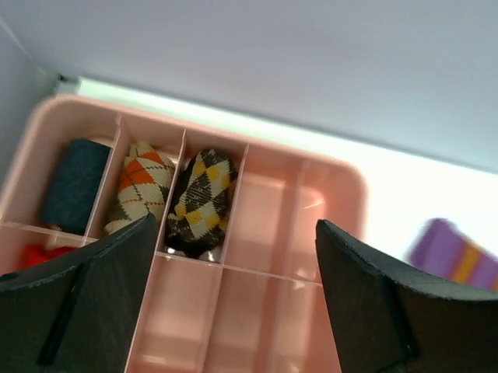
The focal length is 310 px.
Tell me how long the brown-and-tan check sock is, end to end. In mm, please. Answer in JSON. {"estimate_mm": 109}
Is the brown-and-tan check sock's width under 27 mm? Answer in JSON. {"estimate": false}
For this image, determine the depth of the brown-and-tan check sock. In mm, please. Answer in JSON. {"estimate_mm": 288}
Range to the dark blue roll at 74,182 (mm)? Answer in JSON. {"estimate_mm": 281}
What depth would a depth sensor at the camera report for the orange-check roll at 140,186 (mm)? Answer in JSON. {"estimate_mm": 286}
